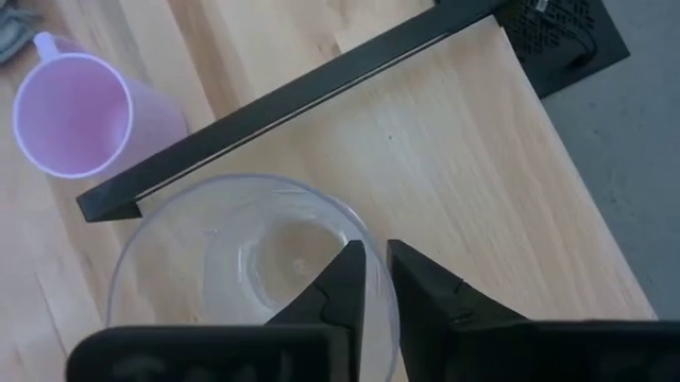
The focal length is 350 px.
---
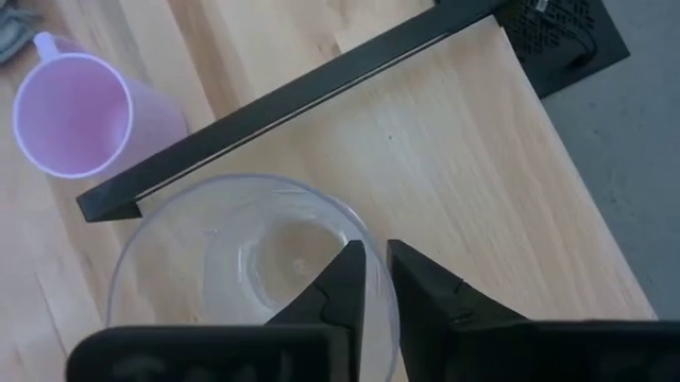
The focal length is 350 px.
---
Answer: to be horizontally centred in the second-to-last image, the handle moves right.
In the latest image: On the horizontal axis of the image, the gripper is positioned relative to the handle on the right.
